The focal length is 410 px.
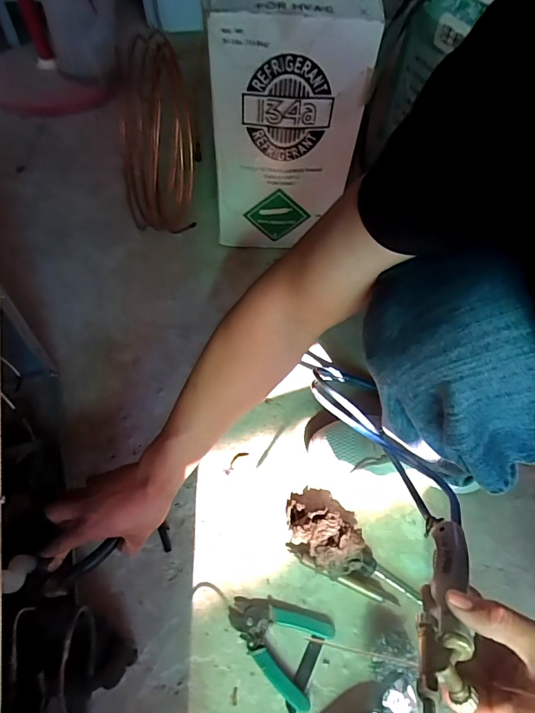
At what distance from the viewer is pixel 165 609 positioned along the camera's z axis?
21.02 inches

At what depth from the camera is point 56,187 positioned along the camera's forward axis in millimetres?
959

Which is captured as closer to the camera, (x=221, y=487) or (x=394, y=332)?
(x=394, y=332)

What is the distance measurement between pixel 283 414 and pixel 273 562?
22.5cm

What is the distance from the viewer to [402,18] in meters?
0.622

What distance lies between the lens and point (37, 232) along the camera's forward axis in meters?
0.865

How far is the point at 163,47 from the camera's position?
2.099ft

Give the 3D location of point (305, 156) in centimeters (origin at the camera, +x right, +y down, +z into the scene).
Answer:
(6.7, -34.9, 71.9)

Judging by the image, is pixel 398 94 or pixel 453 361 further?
pixel 398 94

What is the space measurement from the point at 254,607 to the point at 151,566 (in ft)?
0.487

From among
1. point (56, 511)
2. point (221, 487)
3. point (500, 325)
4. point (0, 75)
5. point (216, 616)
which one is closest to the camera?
point (500, 325)

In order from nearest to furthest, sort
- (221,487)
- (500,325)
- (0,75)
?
(500,325)
(221,487)
(0,75)

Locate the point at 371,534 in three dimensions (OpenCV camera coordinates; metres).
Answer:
(0.153, 0.261, 0.605)

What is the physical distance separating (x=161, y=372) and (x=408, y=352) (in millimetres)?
544

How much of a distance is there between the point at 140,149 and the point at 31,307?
473 millimetres

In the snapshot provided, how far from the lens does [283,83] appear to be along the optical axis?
61.6 cm

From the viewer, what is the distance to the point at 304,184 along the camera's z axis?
0.769 meters

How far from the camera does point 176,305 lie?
795mm

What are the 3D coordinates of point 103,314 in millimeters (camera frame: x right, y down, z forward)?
(-307, -79, 770)

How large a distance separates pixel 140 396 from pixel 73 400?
0.105m

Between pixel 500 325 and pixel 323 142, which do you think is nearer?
pixel 500 325

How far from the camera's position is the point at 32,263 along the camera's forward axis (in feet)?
2.641

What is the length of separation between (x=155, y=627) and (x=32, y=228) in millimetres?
787
